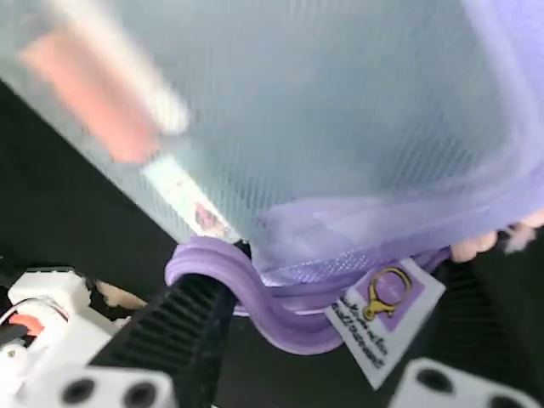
> Tell me if point (309, 128) is beyond 11 inches from the camera.
Nope
> Tell me if point (240, 141) is beyond 9 inches from the camera.
Nope
> Tell me if point (234, 59) is beyond 9 inches from the camera.
Nope
> Tell me if point (91, 245) is beyond 20 inches from the camera.
Nope
> Tell me if point (130, 127) is beyond 3 inches from the camera.
Yep
> Tell me if point (53, 47) is beyond 20 inches from the camera.
Nope
